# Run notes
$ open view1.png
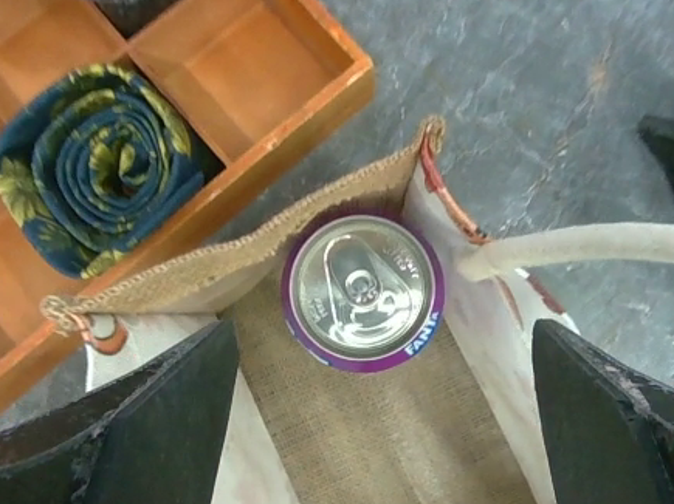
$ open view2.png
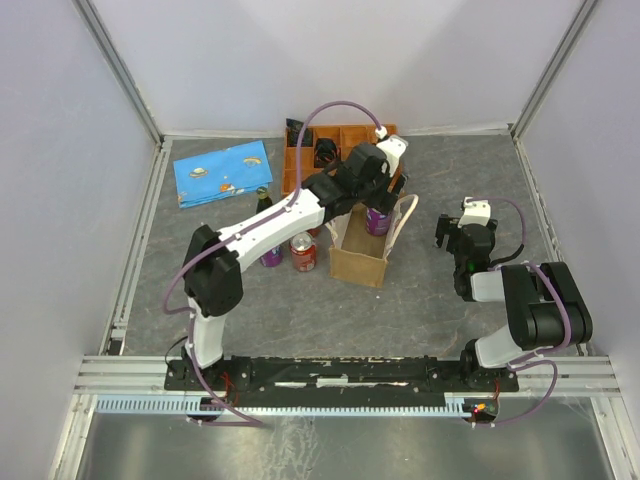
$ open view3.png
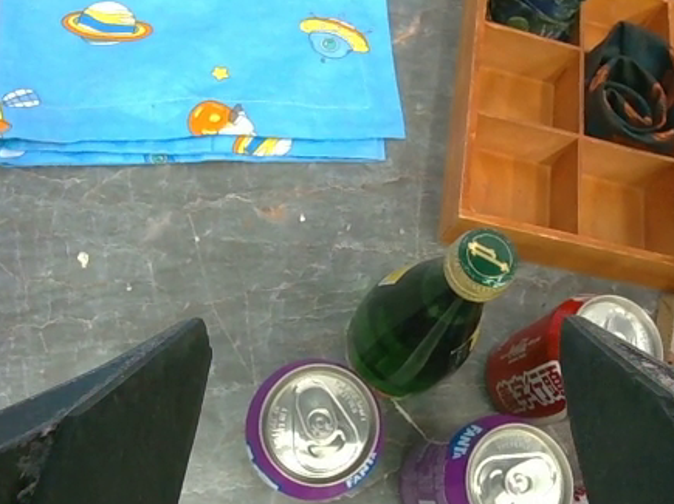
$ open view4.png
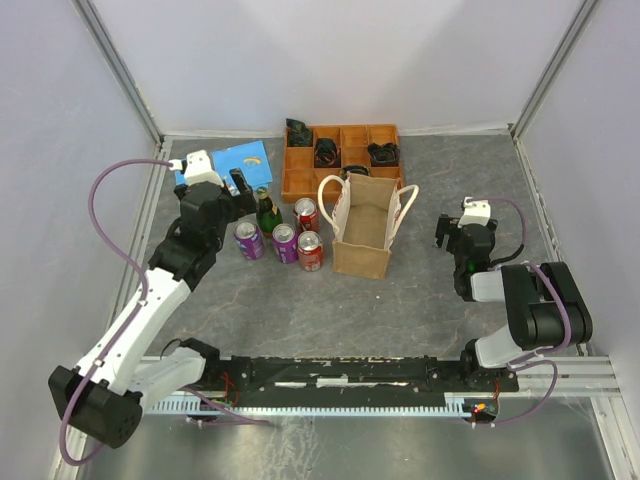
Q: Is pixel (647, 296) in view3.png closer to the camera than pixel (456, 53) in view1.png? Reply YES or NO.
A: NO
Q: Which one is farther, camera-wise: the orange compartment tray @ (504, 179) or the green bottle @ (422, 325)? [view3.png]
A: The orange compartment tray
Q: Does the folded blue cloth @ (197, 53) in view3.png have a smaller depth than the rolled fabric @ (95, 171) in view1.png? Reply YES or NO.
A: NO
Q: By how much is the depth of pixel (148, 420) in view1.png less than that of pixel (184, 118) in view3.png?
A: 33.4 centimetres
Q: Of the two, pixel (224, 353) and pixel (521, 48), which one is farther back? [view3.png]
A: Pixel (521, 48)
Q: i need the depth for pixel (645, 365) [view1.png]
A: 32.0 centimetres
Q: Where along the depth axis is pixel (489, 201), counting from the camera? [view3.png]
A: 45.1 centimetres
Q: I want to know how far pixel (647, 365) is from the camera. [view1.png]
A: 32.0 centimetres
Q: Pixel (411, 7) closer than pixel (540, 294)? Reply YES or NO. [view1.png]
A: NO
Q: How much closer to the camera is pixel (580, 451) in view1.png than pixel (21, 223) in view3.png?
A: 29.4 centimetres
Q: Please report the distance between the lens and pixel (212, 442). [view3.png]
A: 36.8 centimetres
